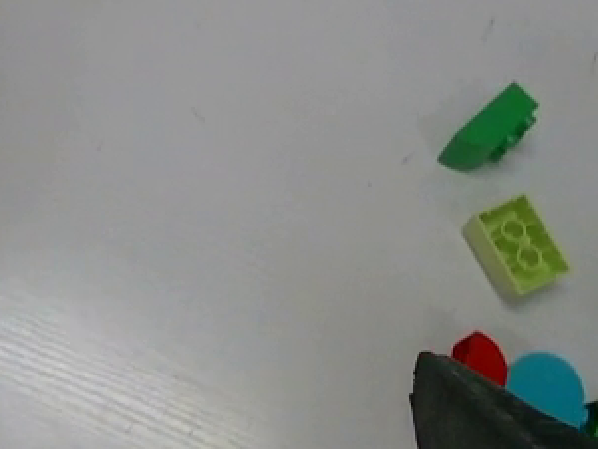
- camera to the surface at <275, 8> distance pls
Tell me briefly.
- Maybe 46 cm.
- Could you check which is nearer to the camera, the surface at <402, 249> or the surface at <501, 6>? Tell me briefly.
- The surface at <402, 249> is closer to the camera.
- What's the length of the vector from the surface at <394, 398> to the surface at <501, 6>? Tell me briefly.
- I'd say 25 cm.
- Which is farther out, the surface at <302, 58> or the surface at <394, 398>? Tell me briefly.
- The surface at <302, 58> lies farther out.
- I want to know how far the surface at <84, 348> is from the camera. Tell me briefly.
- Approximately 38 cm.
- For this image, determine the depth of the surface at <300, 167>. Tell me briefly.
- Its depth is about 43 cm.
